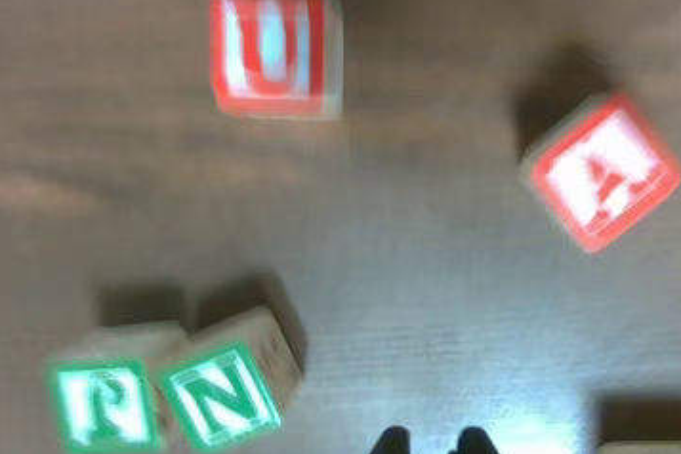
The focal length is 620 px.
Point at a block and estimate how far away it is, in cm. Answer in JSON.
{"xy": [599, 168], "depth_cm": 16.7}
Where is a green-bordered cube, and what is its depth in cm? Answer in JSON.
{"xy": [229, 384], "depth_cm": 18.2}
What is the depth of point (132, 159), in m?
0.202
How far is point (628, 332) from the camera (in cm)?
20.6
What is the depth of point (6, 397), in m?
0.218
